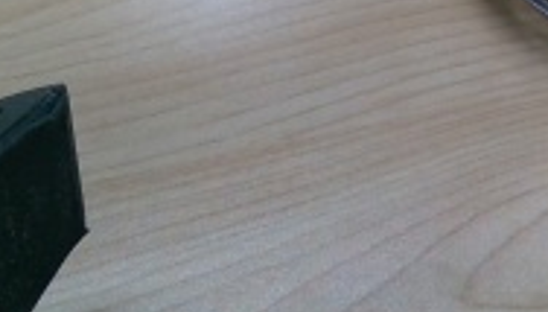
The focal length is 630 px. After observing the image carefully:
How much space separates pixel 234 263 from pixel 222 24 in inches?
2.55

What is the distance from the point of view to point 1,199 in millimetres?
73

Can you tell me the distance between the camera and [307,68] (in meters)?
0.156

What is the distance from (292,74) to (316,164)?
0.026 metres

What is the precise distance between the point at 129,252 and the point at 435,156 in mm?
71

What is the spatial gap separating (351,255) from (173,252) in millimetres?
35

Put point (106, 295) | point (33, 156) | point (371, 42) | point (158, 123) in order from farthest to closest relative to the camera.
point (371, 42) → point (158, 123) → point (106, 295) → point (33, 156)

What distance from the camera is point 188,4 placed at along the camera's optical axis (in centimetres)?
16.4

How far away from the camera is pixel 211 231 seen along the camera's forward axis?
130 mm

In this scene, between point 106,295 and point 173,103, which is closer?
point 106,295

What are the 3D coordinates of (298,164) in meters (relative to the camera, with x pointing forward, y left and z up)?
(0.141, -0.006, -0.002)

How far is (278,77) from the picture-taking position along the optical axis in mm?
154

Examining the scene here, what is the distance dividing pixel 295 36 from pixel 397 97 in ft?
0.102

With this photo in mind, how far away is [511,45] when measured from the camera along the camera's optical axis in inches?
6.68

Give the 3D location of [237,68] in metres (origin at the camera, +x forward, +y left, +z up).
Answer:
(0.154, 0.009, 0.021)

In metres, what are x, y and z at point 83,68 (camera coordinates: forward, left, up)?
(0.149, 0.044, 0.020)

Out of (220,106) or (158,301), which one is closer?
(158,301)

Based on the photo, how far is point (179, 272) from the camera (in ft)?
0.409

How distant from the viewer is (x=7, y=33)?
15.2 cm

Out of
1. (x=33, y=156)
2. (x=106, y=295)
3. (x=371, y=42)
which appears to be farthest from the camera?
(x=371, y=42)

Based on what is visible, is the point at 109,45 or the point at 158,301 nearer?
the point at 158,301

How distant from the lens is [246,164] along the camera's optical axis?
0.139m

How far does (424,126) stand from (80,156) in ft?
0.256
